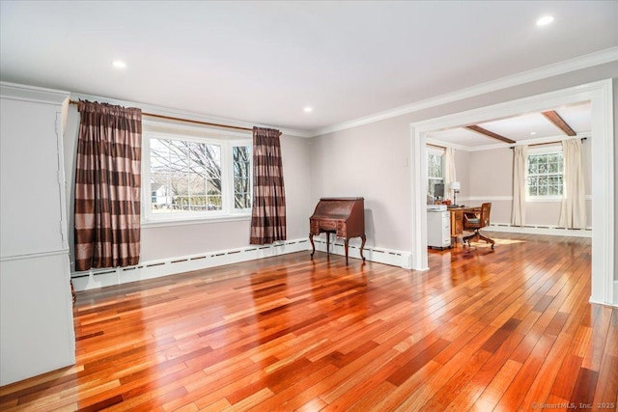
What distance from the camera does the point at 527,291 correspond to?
10.3 ft

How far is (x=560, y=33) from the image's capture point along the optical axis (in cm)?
228

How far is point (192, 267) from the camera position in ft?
14.3

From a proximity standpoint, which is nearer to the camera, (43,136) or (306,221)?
(43,136)

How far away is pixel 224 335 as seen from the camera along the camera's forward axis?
231 centimetres

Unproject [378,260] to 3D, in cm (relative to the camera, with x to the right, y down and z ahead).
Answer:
(111, 88, 468)

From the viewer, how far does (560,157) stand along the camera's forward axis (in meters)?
7.02

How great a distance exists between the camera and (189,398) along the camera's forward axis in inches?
62.1

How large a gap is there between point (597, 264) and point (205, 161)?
4904 millimetres

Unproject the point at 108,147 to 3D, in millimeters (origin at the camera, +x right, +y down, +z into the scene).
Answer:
(-2445, -719, 3566)

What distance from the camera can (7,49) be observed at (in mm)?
2354

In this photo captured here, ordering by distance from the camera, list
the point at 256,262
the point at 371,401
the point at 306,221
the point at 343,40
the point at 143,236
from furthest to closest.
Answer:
the point at 306,221
the point at 256,262
the point at 143,236
the point at 343,40
the point at 371,401

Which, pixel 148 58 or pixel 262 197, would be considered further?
pixel 262 197

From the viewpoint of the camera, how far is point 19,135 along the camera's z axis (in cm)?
180

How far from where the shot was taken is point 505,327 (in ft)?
7.66

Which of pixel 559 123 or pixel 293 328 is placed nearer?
pixel 293 328

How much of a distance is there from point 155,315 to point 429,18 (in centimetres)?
334

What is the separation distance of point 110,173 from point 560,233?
9.09 meters

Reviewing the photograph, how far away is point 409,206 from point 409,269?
3.00 ft

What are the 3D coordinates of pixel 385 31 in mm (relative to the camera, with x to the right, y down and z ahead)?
(578, -1317, 2201)

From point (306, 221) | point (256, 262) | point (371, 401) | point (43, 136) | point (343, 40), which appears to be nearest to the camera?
point (371, 401)

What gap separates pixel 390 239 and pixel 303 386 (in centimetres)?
318

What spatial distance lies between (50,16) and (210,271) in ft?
10.6
